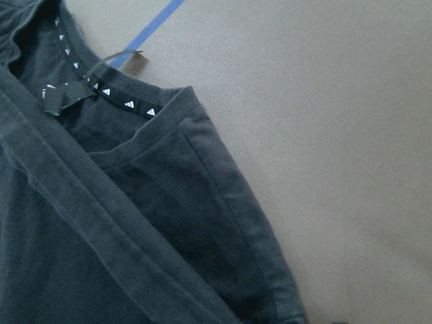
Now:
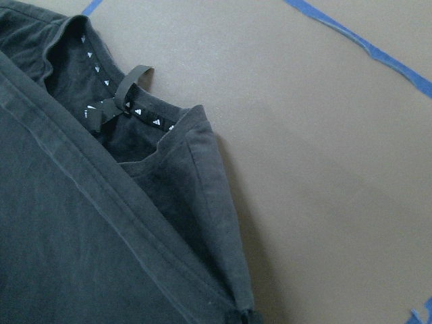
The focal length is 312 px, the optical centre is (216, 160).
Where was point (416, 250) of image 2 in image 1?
out of view
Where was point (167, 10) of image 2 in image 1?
out of view
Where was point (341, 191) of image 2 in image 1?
out of view
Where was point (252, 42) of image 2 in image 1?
out of view
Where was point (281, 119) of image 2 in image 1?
out of view
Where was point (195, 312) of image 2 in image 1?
out of view
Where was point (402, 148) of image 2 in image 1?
out of view
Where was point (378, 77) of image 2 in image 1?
out of view
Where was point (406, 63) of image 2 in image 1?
out of view
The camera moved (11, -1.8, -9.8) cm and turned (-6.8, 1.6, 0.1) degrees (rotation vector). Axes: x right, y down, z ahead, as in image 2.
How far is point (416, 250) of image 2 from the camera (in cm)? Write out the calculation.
Same point in image 1: out of view, so can't triangulate
Estimated depth: about 20.9 cm
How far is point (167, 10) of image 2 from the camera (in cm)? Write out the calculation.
Same point in image 1: out of view, so can't triangulate
Estimated depth: about 30.6 cm
